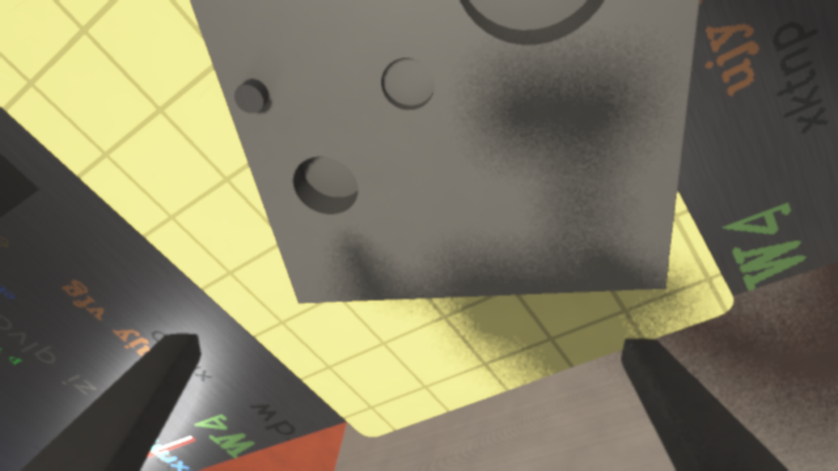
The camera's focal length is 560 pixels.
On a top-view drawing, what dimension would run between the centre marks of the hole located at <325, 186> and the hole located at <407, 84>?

6 centimetres

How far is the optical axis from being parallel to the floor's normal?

35°

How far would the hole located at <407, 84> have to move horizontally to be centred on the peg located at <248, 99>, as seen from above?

6 centimetres

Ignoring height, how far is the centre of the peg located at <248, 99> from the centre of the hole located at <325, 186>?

4 centimetres

